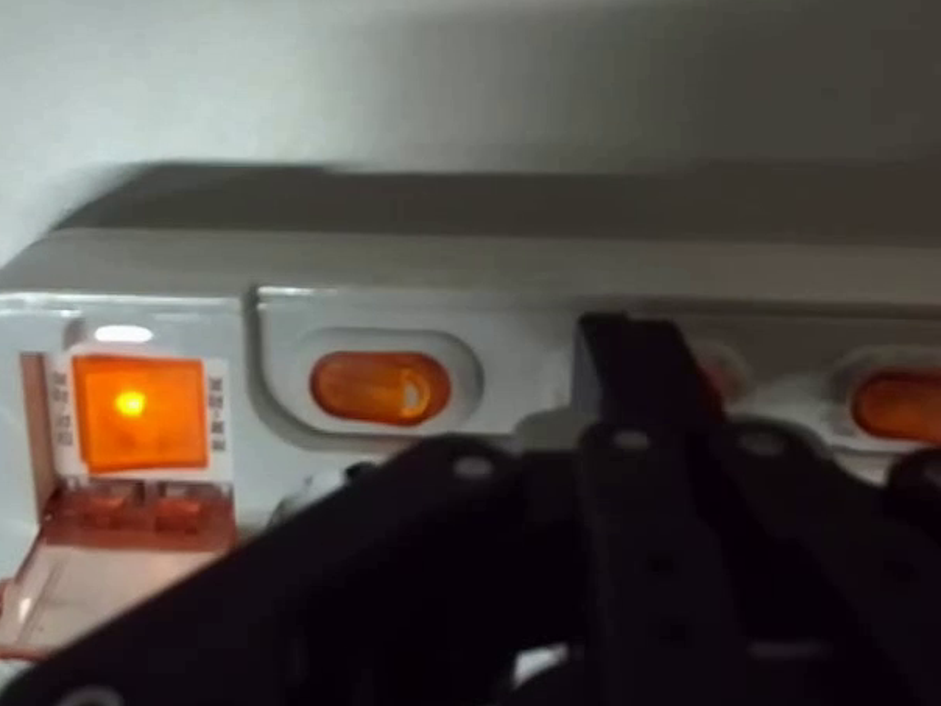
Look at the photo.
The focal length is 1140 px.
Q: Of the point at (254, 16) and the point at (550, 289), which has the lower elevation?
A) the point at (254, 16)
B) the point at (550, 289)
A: A
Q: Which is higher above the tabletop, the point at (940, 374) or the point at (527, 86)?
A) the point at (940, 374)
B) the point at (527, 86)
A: A
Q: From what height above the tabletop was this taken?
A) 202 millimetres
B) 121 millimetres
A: A
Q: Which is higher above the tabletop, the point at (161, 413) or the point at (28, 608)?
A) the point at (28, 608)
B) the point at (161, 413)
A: A
